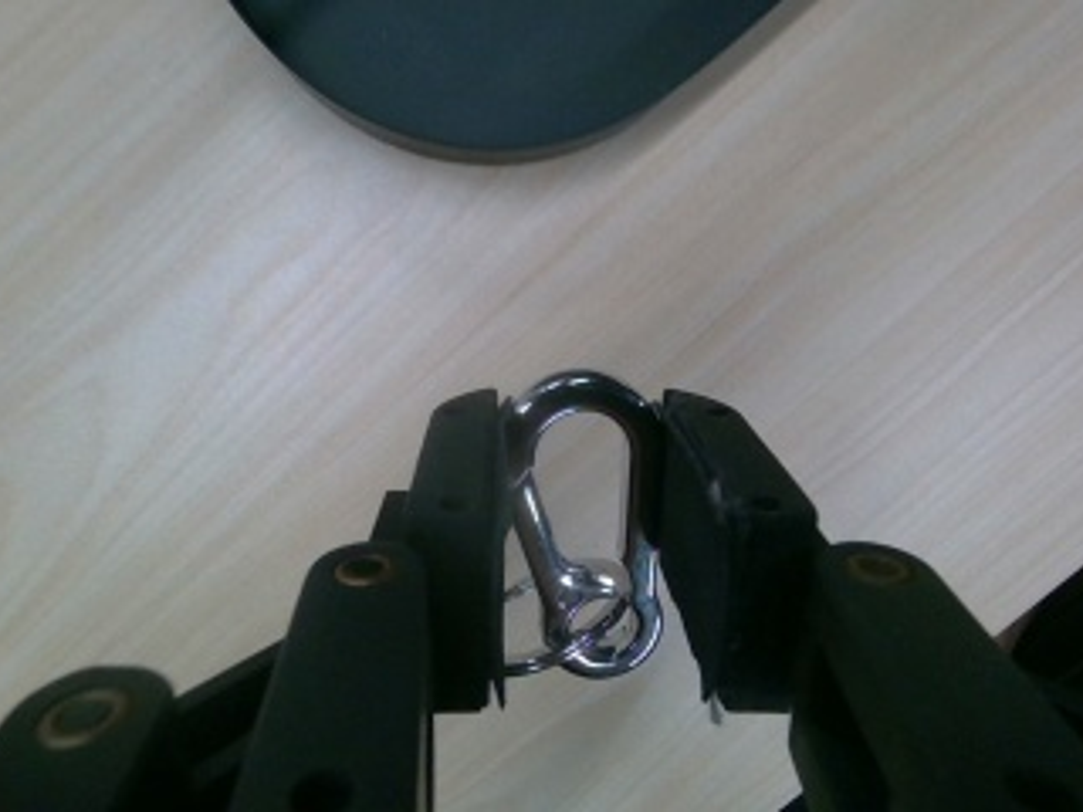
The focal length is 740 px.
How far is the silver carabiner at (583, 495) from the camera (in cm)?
12.5
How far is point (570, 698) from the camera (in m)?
0.24
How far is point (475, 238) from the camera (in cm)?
21.1
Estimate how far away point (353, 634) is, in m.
0.06
